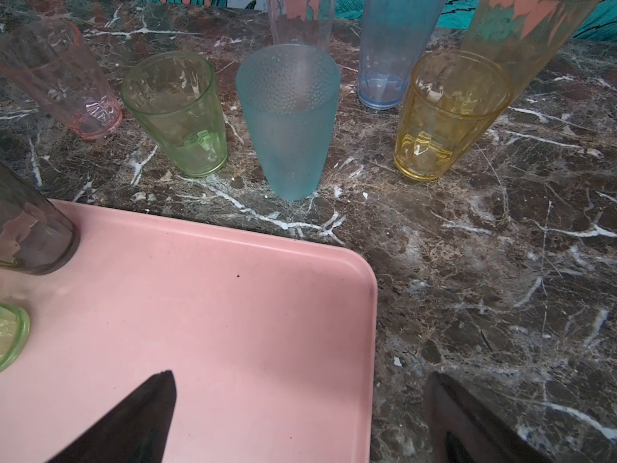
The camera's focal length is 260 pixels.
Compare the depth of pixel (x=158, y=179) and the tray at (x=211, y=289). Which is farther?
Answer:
pixel (x=158, y=179)
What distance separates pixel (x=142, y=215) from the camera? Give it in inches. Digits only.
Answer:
10.3
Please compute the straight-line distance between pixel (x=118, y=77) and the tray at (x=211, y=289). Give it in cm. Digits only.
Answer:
35.6
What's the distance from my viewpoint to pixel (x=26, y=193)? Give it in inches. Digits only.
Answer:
8.0
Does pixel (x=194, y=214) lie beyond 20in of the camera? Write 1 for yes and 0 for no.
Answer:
0
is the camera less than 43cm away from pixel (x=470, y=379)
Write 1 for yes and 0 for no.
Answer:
1
